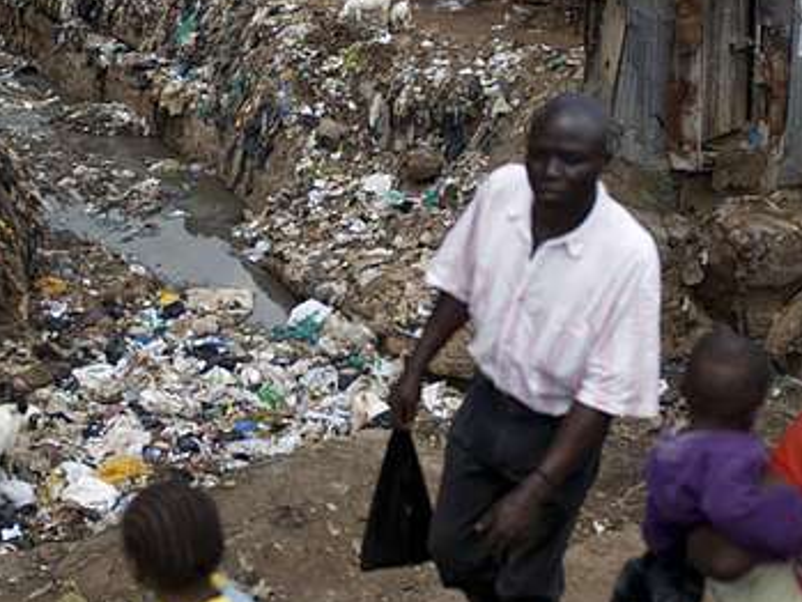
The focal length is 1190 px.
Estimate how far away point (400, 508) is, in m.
3.18
